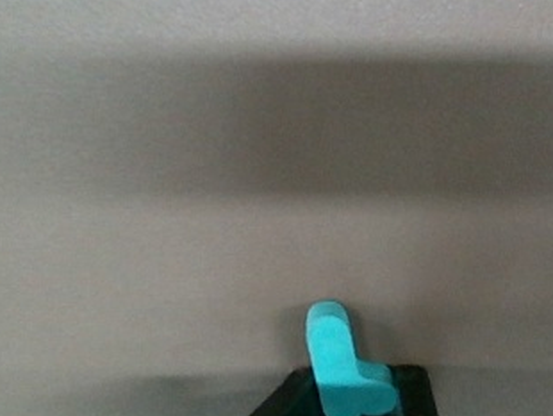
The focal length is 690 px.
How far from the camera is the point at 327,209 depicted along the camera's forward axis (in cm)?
14.6

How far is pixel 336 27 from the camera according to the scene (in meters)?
0.13

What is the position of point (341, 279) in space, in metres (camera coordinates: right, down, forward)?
(0.014, 0.015, 0.151)

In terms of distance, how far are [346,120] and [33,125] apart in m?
0.06

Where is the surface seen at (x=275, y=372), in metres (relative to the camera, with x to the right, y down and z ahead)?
(0.000, 0.036, 0.160)

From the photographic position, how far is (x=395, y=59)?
134mm

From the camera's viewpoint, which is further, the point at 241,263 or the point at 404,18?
the point at 241,263

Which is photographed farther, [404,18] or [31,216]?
[31,216]

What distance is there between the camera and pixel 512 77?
0.13m

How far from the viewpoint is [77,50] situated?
5.57 inches

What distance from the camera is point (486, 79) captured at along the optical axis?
133 millimetres

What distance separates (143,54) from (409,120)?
0.05m

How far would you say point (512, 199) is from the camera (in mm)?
140

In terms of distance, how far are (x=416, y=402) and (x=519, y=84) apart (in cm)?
6.8

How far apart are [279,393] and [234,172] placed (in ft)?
0.16

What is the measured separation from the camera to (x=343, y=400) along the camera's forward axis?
14.6 centimetres

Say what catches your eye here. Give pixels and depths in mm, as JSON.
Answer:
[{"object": "teal foam letter", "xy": [343, 366], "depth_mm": 145}]
